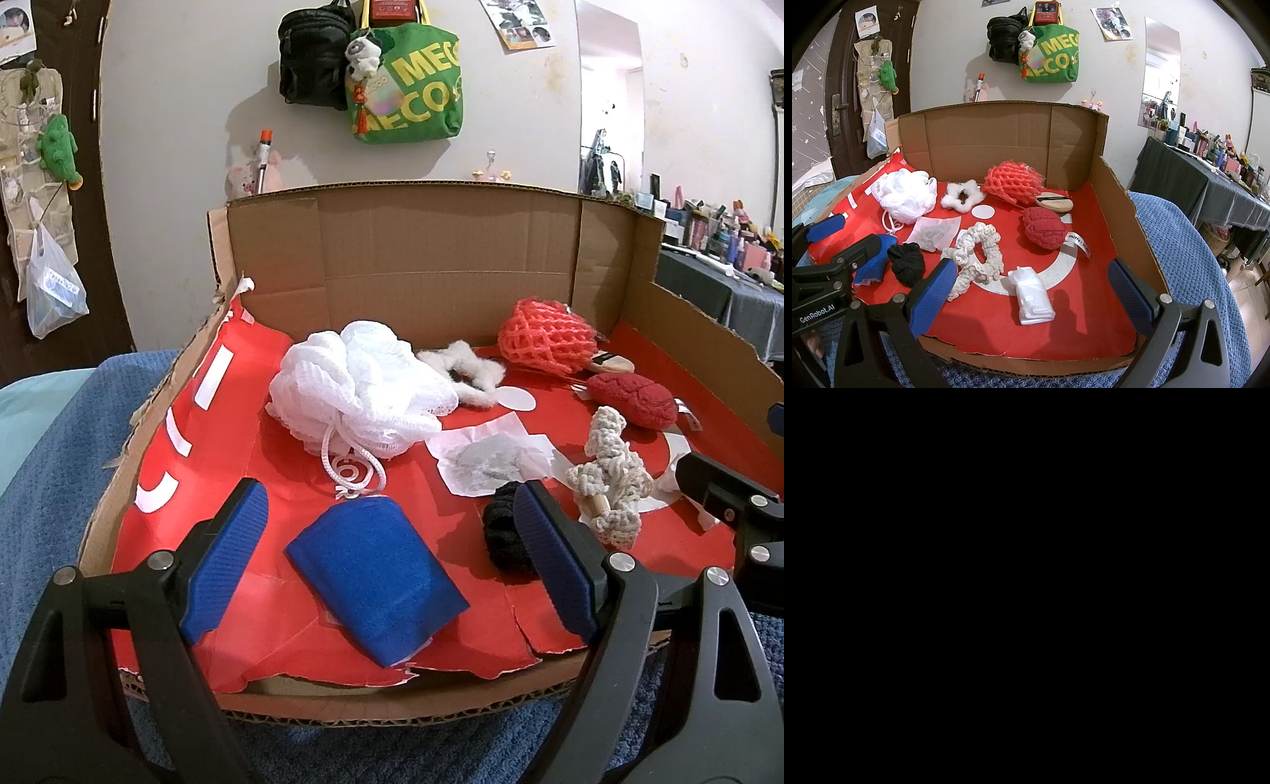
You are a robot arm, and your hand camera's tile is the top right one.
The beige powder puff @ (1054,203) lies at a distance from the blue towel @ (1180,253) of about 19.7 centimeters.
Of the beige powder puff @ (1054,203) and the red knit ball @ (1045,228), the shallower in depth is the red knit ball.
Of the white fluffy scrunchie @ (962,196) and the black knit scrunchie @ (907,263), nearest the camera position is the black knit scrunchie.
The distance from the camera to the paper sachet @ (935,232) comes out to 18.4 centimeters.
